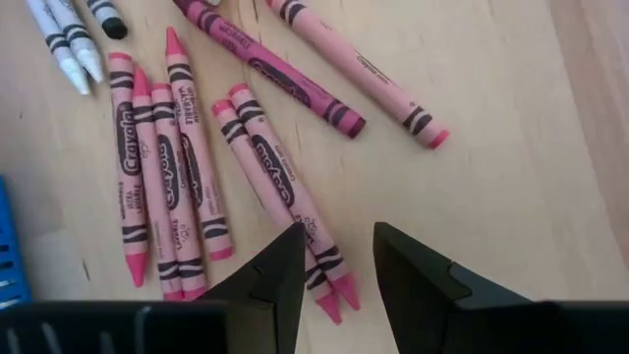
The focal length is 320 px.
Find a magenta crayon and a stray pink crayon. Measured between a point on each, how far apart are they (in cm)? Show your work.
Magenta crayon: at (121, 62), depth ≈ 12.3 cm
Stray pink crayon: at (335, 48), depth ≈ 11.5 cm
Gap across the image ≈ 8.3 cm
Depth gap = 12.3 − 11.5 = 0.8 cm
Straight-line distance = √(gap across the image² + depth gap²) = √(8.3² + 0.8²) = 8.3 cm
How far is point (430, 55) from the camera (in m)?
0.114
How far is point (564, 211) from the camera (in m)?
0.108
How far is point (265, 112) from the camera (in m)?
0.120
